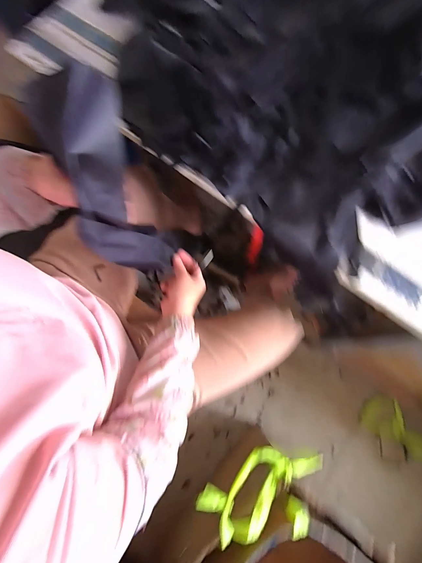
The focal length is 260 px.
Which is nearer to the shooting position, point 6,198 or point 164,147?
point 6,198

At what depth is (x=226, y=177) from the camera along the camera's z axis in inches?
18.73

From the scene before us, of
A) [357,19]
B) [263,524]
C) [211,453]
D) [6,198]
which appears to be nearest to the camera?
[6,198]

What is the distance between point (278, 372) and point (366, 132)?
0.92m

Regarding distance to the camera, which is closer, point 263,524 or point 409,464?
point 263,524

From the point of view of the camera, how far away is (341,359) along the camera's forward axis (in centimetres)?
102.4

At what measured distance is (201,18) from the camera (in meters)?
0.45

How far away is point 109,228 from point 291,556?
3.821 feet

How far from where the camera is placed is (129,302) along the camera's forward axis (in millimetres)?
619

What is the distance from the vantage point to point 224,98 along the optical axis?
0.45 meters

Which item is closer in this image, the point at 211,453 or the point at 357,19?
the point at 357,19

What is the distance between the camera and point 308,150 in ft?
1.53

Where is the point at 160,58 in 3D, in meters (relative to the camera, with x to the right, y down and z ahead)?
(-0.092, -0.407, 0.474)

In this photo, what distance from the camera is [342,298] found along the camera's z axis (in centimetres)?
73.8

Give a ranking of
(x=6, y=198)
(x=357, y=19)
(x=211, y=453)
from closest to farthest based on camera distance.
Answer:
(x=6, y=198) < (x=357, y=19) < (x=211, y=453)

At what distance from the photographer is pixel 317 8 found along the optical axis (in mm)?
421

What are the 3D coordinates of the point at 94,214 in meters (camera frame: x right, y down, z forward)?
(-0.117, -0.068, 0.260)

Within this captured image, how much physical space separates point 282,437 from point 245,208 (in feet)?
3.29

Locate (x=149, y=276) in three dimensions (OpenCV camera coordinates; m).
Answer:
(-0.246, -0.021, 1.034)

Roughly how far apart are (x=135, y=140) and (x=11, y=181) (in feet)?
0.97

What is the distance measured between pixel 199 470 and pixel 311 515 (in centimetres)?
52.5

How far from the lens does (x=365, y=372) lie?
3.251 ft

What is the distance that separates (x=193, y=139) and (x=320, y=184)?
0.787ft
